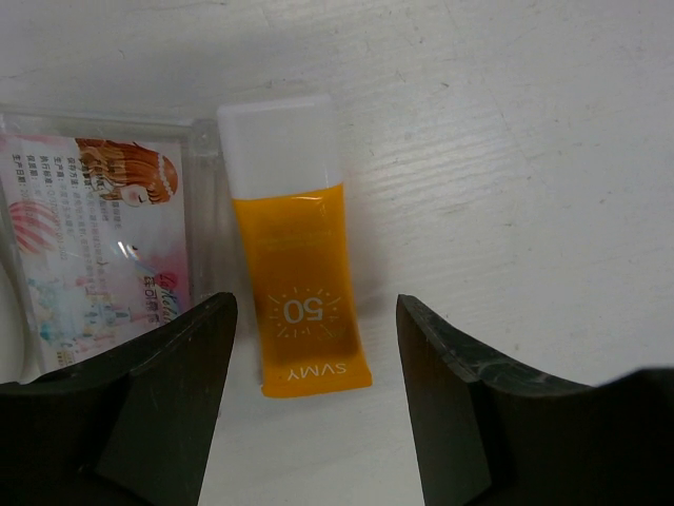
Q: Estimate how far from the lens the spot at pixel (315, 286) is.
[A] 5.6 cm
[B] 14.0 cm
[C] 22.2 cm
[D] 8.8 cm
A: [B]
Q: What's the depth of the spot at pixel (270, 284) in this frame?
[A] 13.8 cm
[B] 7.4 cm
[C] 4.0 cm
[D] 25.6 cm
A: [A]
Q: Which one is more in the foreground, the spot at pixel (44, 106) or the spot at pixel (615, 120)?
[A] the spot at pixel (615, 120)
[B] the spot at pixel (44, 106)
A: [B]
Q: Is the distance from the camera to the spot at pixel (276, 50) smaller than the distance from the camera to the spot at pixel (475, 164)?
[A] Yes
[B] No
A: [A]
Q: Report the depth value at the orange tube @ (298, 278).
[A] 7.2 cm
[B] 13.8 cm
[C] 26.6 cm
[D] 51.1 cm
A: [B]
Q: What's the camera's distance to the spot at pixel (259, 261)?
[A] 13.4 cm
[B] 24.9 cm
A: [A]
